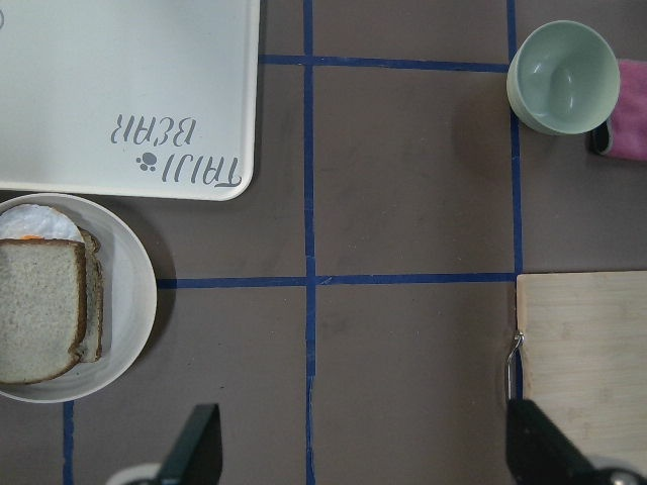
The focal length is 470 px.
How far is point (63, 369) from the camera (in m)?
0.450
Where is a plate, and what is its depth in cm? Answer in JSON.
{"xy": [128, 277], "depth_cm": 47.5}
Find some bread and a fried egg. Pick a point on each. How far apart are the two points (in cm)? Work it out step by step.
Bread: pixel (43, 315), depth ≈ 44.2 cm
Fried egg: pixel (27, 221), depth ≈ 44.9 cm
Difference in the image plane ≈ 9.1 cm
Depth difference = 44.9 - 44.2 = 0.7 cm
Straight-line distance = √(difference in the image plane² + depth difference²) = √(9.1² + 0.7²) = 9.1 cm
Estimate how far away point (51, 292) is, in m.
0.440
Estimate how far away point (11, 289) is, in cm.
43.2
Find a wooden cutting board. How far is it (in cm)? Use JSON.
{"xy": [582, 320], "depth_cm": 52.6}
